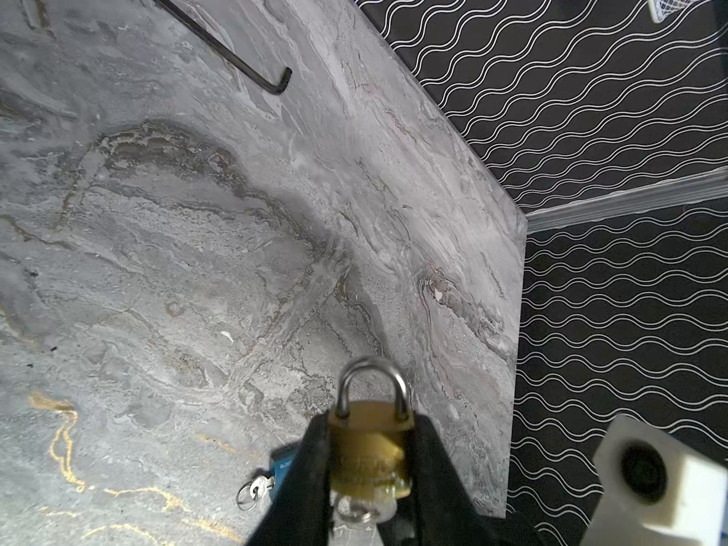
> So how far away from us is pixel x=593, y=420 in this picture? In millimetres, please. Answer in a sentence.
It's about 573 mm away.
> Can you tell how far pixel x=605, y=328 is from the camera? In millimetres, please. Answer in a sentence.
The camera is 614 mm from pixel x=605, y=328.
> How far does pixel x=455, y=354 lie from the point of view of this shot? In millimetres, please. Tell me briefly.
527 mm from the camera.
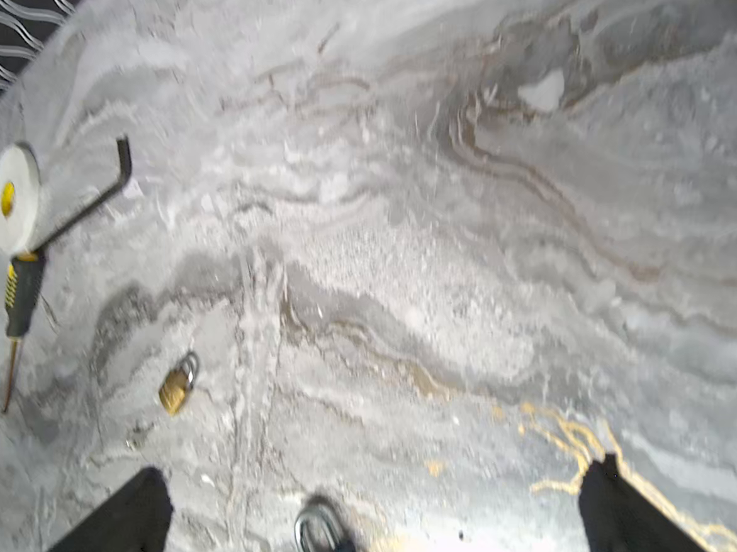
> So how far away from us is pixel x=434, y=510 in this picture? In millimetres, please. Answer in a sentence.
It's about 230 mm away.
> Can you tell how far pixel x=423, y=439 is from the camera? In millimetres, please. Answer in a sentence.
The camera is 233 mm from pixel x=423, y=439.
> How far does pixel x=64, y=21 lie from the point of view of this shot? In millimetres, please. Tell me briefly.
465 mm from the camera.
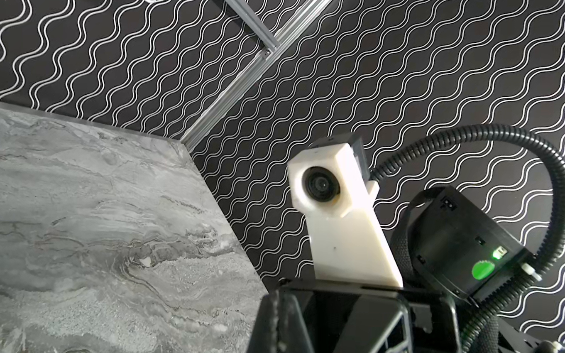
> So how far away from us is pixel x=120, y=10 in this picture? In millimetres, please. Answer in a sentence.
It's about 489 mm away.
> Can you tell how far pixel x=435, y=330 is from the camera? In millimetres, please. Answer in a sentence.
The camera is 139 mm from pixel x=435, y=330.
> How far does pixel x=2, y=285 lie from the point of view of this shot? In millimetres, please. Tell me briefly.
330 mm from the camera.
